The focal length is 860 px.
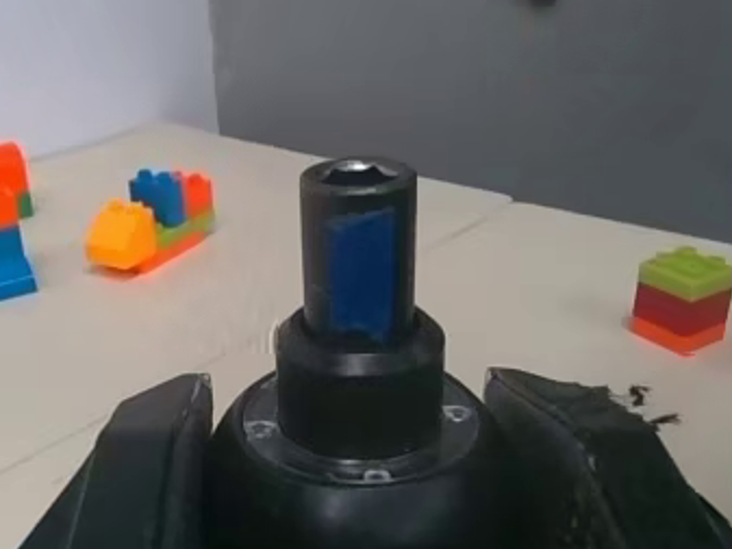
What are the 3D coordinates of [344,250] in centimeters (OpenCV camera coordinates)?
(-0.2, -0.2, 7.6)

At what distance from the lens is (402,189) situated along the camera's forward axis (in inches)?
3.03

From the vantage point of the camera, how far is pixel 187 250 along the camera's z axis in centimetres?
51.6

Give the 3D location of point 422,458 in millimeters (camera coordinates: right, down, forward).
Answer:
(5, 17, 80)

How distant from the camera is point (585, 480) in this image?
0.071 metres

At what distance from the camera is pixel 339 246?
0.249 feet

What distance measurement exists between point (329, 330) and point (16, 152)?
0.548 m

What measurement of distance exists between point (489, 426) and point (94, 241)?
419 mm

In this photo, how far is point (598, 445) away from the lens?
7.4cm

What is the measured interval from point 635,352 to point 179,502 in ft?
1.171

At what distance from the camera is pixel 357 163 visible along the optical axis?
80mm

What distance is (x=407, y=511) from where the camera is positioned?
3.00 inches

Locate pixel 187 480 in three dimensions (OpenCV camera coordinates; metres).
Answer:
(-0.016, 0.019, 0.076)

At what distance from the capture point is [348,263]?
76mm

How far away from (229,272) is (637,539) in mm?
434

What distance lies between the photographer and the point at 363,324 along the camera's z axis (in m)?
0.078
